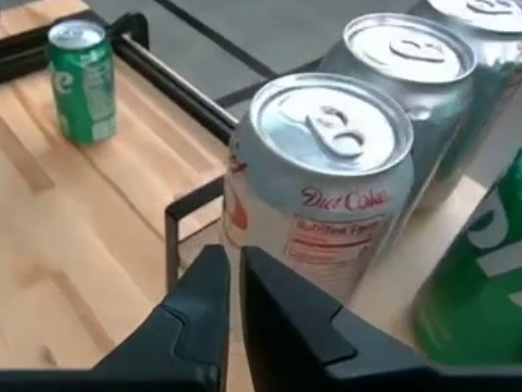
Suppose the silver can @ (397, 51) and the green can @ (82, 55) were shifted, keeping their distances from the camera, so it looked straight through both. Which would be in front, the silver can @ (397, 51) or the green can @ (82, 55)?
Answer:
the silver can
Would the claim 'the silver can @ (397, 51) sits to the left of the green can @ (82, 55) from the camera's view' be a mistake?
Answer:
yes
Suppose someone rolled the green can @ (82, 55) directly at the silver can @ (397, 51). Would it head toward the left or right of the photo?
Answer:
right
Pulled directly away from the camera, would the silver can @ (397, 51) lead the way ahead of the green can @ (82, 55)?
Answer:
no
